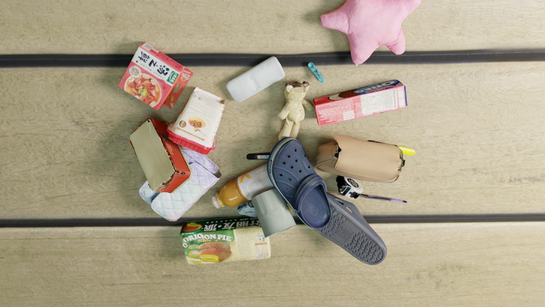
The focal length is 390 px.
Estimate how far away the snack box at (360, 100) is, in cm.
91.3
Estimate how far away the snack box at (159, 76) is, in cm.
89.1
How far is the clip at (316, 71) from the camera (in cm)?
89.6
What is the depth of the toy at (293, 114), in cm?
92.6
